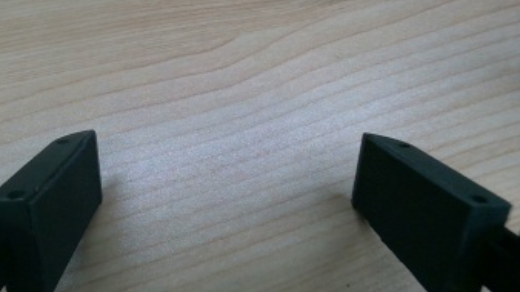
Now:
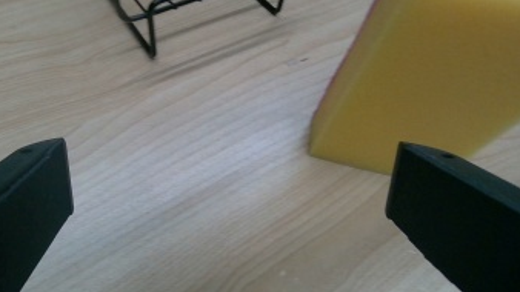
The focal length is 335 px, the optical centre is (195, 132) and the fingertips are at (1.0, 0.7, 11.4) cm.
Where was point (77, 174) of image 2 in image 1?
[227, 105]
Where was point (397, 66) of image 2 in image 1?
out of view
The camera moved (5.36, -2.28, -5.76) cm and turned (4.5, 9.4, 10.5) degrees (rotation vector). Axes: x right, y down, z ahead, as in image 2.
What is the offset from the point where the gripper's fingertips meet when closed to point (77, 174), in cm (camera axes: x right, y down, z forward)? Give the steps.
Match in image 1: (227, 105)
Lens distortion: small
Corrected for the turn = (227, 105) rotated by (-4.5, -9.4, -10.5) degrees = (169, 131)
Shift in x = 169 - 77 = 92 px
Pixels from centre = 169 - 195 = -26 px
Depth = (focal length * move right - pixels from centre * move ahead) / shift = (335 * 5.36 - (-26) * (-5.76)) / 92 = (1795.6 - 149.76) / 92 = 1645.84 / 92 = 17.9 cm
Right of the camera = (x - centre x) * depth / focal length = (77 - 195) * 17.9 / 335 = -6.3 cm
Down from the camera = (y - centre y) * depth / focal length = (174 - 132) * 17.9 / 335 = 2.2 cm
Offset = (right, down, depth) - fingertips = (-6.3, 2.2, 17.9) - (1.0, 0.7, 11.4) = (-7.3, 1.5, 6.5) cm
Would the fingertips close on that exact spot? no
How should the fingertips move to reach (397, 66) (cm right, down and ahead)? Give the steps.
Match in image 1: out of view, so can't triangulate
Depth by eye ≈ 12.9 cm
Right of the camera = (x - centre x) * depth / focal length = (397 - 195) * 12.9 / 335 = 7.8 cm
Down from the camera = (y - centre y) * depth / focal length = (66 - 132) * 12.9 / 335 = -2.5 cm
Offset = (right, down, depth) - fingertips = (7.8, -2.5, 12.9) - (1.0, 0.7, 11.4) = (6.8, -3.2, 1.5) cm
Would the fingertips close on that exact spot? no
